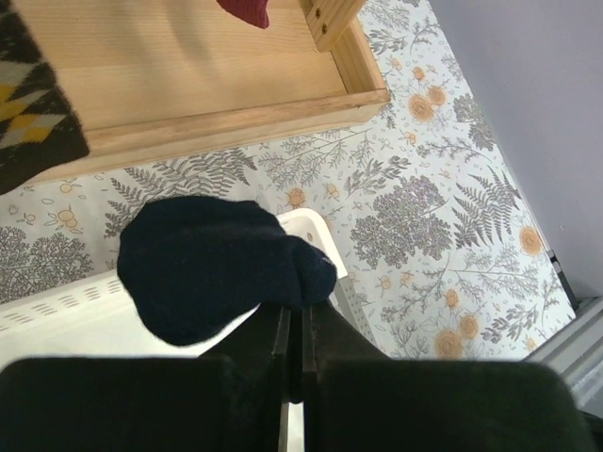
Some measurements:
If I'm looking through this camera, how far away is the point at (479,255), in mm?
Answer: Approximately 510 millimetres
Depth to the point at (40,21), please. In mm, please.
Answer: Approximately 361 millimetres
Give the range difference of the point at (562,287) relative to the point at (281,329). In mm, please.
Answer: Approximately 467 millimetres
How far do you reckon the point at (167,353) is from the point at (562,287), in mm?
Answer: Approximately 529 millimetres
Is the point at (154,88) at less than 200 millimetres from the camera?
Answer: No
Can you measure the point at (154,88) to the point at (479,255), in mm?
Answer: Approximately 421 millimetres
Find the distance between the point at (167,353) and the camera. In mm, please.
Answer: Approximately 337 millimetres
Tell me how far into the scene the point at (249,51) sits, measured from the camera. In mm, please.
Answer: Approximately 442 millimetres
